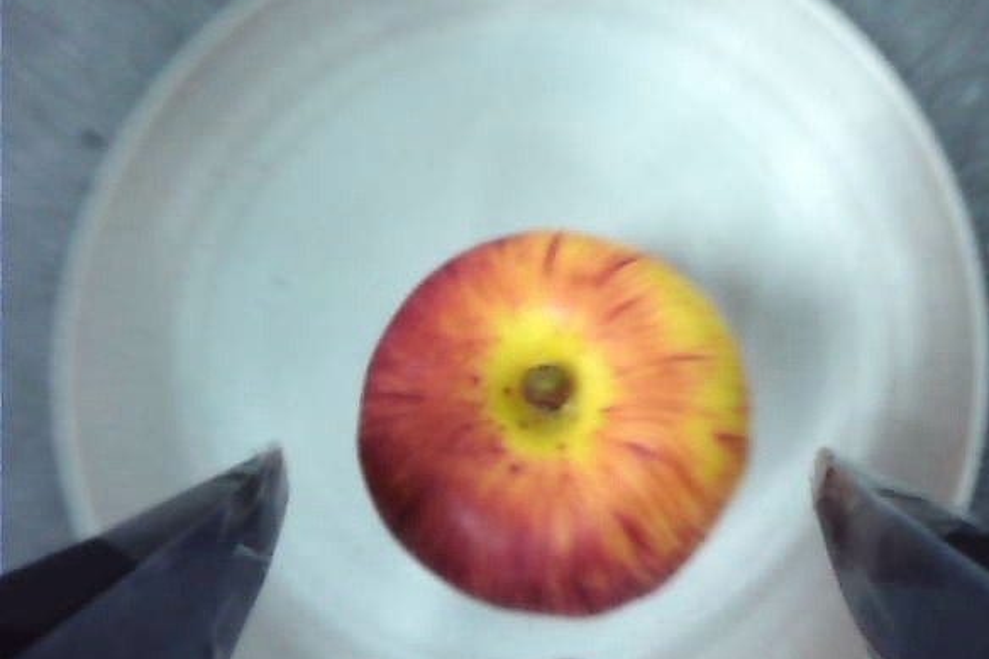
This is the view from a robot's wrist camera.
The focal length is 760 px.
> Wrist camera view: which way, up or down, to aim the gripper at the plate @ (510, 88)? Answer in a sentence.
Judging by the wrist camera, the tool tip reaches alignment with the plate @ (510, 88) by moving up.
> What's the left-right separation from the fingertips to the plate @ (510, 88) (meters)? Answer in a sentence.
Measured left/right from the fingertips, the plate @ (510, 88) sits 0.012 m left.
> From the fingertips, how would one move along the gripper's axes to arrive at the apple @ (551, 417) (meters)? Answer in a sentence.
To bring the fingertips to the apple @ (551, 417), the gripper must move 0.001 m left, 0.015 m up and 0.009 m back.
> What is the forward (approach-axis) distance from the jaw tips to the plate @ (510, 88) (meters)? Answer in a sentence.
The axial distance from the jaws to the plate @ (510, 88) is 0.097 m.
